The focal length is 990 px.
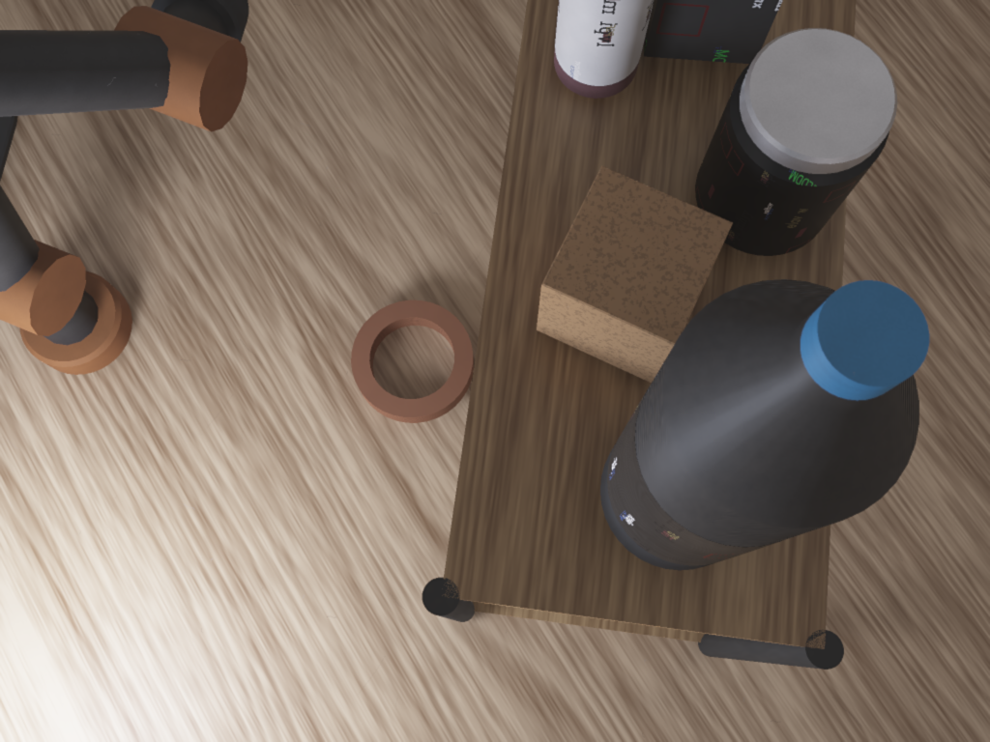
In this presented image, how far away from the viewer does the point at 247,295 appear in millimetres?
929

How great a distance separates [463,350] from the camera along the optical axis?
0.888 meters

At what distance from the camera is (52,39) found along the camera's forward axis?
0.647 m

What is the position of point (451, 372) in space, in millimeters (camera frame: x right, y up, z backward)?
(-38, -1, -883)

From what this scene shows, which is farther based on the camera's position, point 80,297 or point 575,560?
point 80,297

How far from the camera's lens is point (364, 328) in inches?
35.20

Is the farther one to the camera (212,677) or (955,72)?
(955,72)

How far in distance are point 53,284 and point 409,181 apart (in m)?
0.339

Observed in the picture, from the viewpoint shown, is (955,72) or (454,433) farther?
(955,72)

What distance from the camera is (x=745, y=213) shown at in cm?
55.5

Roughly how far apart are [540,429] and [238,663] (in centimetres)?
42.1

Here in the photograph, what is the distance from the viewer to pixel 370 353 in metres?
0.892

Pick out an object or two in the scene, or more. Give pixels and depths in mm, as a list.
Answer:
- bottle (769, 421): 303 mm

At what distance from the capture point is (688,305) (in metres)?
0.511

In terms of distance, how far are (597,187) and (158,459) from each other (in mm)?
537

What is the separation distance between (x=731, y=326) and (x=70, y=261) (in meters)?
0.625

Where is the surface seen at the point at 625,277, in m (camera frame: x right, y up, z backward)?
(0.068, 0.048, -0.516)

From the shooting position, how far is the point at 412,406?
87.5 centimetres
